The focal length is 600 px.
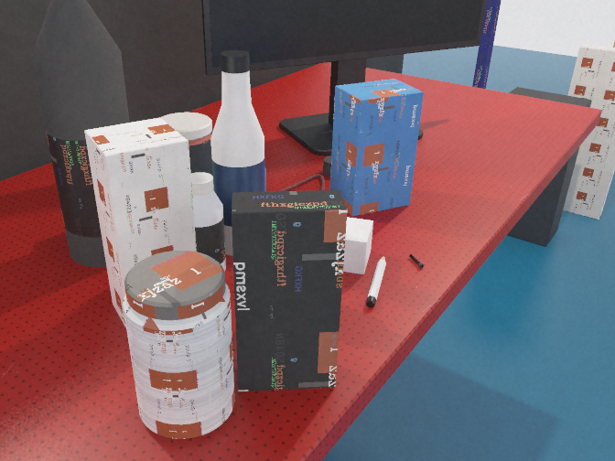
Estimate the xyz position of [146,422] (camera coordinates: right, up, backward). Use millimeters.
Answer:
(-128, -152, -474)

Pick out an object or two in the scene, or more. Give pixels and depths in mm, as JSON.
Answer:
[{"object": "monitor", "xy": [334, 40], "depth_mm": 990}, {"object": "jar", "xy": [180, 342], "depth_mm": 422}, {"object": "bottle", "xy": [236, 139], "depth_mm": 646}, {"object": "box", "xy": [374, 144], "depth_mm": 770}]

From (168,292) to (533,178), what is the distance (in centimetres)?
68.3

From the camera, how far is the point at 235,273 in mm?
462

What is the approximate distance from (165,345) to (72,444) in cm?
12.9

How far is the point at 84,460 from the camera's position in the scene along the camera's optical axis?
45.4 cm

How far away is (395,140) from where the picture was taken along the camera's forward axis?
2.564 ft

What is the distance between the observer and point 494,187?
0.902 meters

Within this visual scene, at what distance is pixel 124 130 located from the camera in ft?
1.744

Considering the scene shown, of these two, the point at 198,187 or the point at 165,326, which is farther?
the point at 198,187

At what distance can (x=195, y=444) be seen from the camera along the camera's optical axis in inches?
18.57

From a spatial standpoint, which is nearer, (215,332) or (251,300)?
(215,332)

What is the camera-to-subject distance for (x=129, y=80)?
1044 mm

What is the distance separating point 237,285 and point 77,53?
0.957ft

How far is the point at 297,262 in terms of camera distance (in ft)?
1.519

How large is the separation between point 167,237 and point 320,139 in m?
0.530

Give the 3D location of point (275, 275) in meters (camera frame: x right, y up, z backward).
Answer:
(-0.025, -0.035, -0.467)

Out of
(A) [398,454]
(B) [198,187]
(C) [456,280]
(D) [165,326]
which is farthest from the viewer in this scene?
(A) [398,454]
